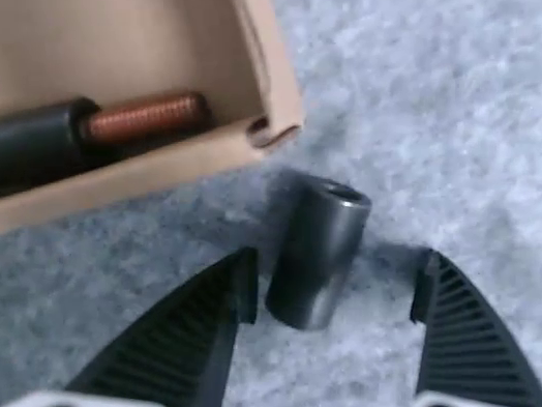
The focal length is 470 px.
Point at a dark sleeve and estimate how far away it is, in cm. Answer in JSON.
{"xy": [318, 253], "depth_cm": 11.2}
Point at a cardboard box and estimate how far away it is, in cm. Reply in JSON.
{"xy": [260, 30], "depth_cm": 7.0}
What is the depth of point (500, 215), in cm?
11.4
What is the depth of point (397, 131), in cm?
11.4
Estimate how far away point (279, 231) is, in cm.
12.5
